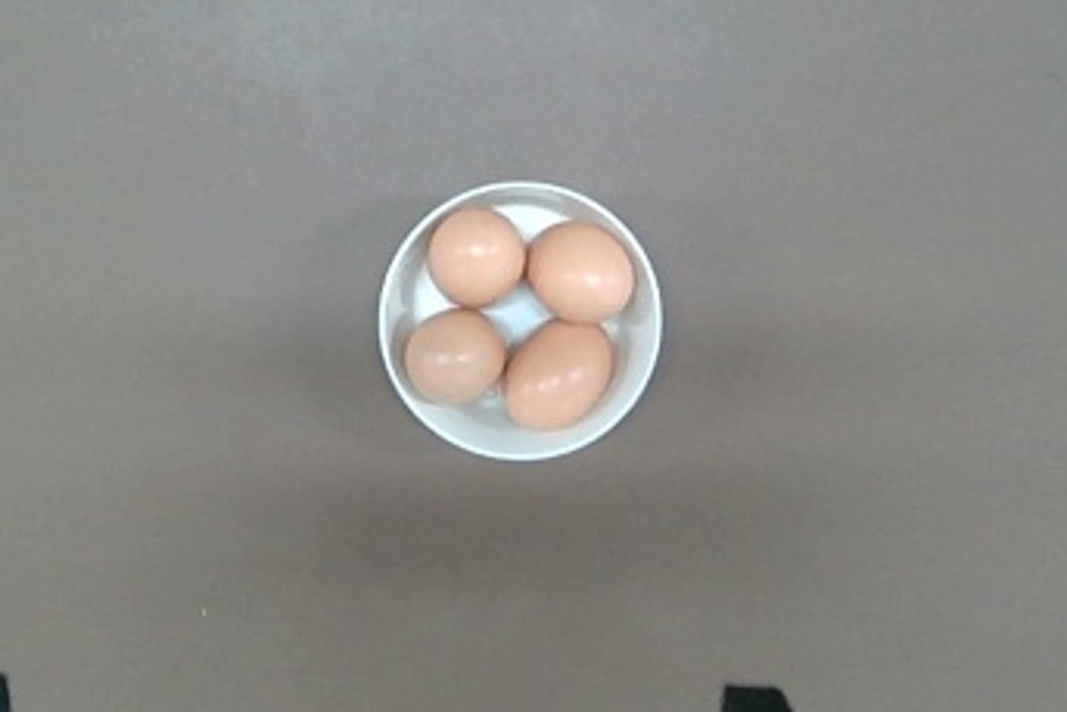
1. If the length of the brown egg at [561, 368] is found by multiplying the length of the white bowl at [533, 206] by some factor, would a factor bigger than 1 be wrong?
yes
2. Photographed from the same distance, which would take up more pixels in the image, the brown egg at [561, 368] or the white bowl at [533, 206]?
the white bowl
